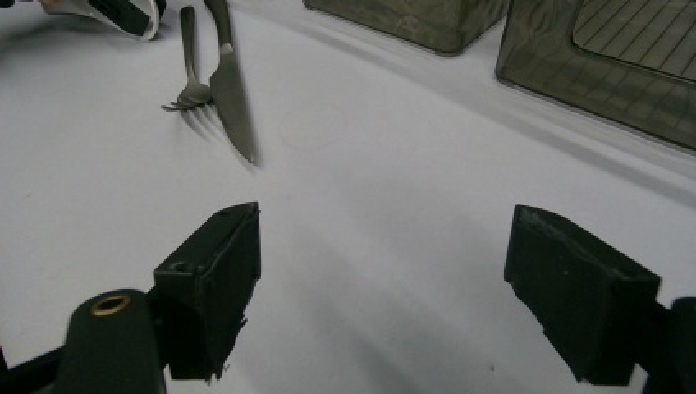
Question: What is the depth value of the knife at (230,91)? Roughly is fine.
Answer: 9 inches

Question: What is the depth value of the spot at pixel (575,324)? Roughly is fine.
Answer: 3 inches

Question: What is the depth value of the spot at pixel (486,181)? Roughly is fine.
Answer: 6 inches

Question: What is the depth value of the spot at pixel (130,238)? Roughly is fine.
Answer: 7 inches

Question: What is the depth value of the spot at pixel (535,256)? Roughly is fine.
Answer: 3 inches

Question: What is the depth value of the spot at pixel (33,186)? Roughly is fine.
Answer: 8 inches

